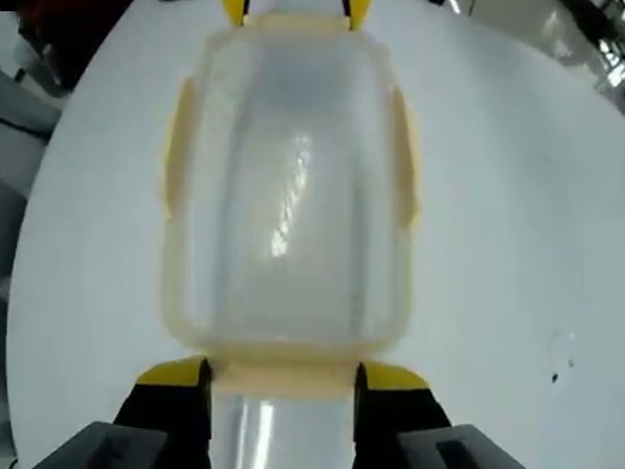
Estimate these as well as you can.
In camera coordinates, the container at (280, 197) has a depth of 5.8 inches.
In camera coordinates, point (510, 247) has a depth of 9.5 inches.
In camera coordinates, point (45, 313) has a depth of 7.2 inches.
